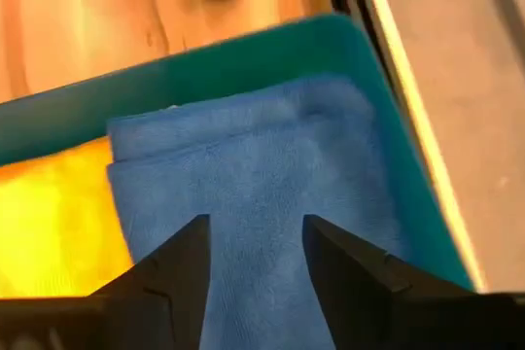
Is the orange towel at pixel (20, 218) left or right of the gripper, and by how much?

125 mm to the left

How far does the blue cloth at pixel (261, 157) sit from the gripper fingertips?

approximately 67 mm

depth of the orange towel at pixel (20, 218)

approximately 169 mm

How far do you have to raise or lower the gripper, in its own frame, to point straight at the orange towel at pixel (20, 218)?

25 mm down

